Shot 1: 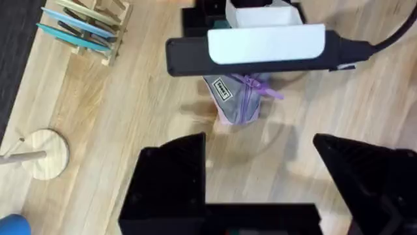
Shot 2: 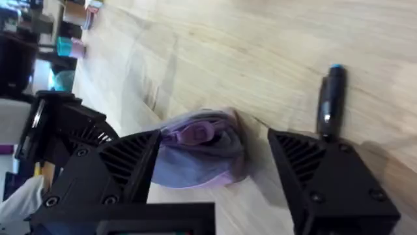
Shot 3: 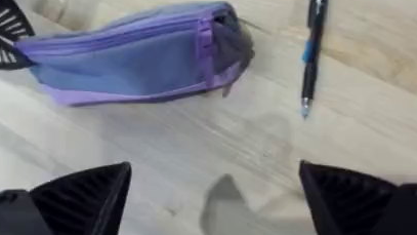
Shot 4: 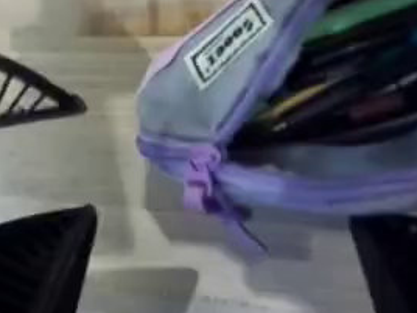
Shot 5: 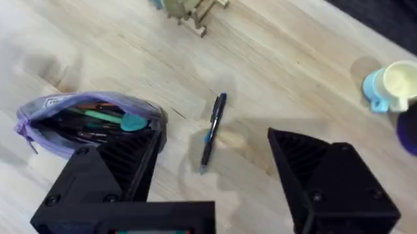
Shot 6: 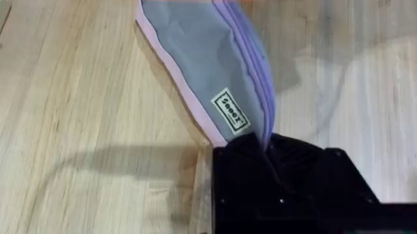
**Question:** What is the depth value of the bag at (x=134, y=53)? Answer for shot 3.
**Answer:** 328 millimetres

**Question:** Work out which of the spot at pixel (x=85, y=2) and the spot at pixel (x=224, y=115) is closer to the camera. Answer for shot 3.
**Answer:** The spot at pixel (x=224, y=115)

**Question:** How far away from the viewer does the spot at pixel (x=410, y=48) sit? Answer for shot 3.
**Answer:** 356 millimetres

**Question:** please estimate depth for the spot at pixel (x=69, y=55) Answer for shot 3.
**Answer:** 335 millimetres

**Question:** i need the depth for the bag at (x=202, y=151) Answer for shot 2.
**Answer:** 220 millimetres

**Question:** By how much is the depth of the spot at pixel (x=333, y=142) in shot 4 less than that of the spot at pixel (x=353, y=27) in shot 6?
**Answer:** 94 millimetres

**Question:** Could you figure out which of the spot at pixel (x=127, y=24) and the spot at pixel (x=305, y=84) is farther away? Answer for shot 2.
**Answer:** The spot at pixel (x=127, y=24)

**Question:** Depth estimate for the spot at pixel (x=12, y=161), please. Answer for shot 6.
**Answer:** 228 millimetres

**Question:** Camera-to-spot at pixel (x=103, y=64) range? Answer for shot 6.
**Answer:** 262 millimetres

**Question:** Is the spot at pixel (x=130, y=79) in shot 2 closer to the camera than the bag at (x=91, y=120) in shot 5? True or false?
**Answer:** False

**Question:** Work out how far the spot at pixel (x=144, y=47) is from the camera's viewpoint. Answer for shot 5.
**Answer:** 432 millimetres

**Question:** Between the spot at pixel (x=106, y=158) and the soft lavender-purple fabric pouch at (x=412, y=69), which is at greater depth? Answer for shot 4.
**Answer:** The spot at pixel (x=106, y=158)

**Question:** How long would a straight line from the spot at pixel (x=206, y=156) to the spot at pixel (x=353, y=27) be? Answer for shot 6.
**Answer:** 273 millimetres

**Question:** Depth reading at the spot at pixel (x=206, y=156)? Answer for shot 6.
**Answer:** 259 millimetres

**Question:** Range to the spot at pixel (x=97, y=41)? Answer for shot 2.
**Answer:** 683 millimetres

